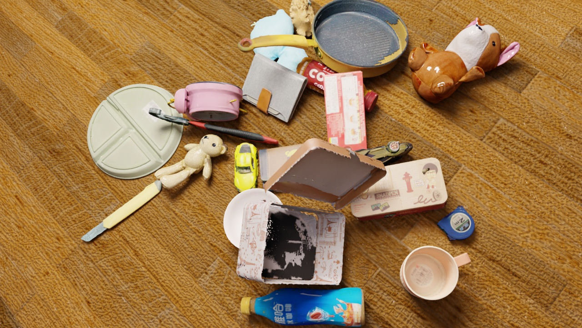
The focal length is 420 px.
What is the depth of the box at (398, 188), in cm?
77.2
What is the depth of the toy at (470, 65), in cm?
80.3
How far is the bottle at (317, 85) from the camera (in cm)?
85.8
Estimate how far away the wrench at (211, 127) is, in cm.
86.4
